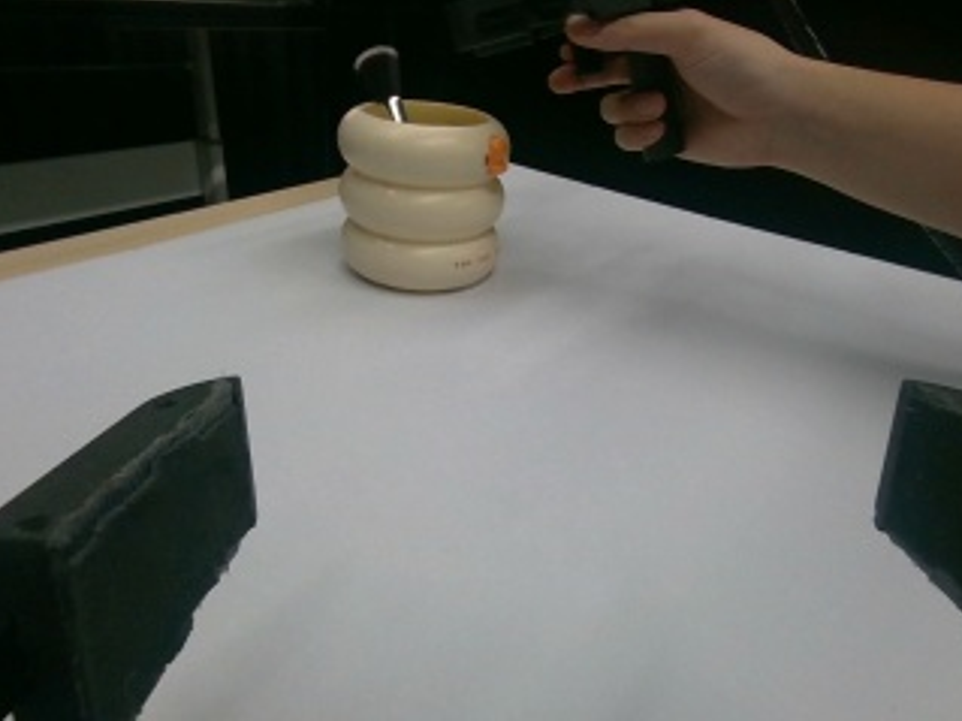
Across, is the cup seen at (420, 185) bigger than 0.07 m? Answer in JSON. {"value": true}
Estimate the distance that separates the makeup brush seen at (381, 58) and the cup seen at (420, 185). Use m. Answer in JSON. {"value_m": 0.092}
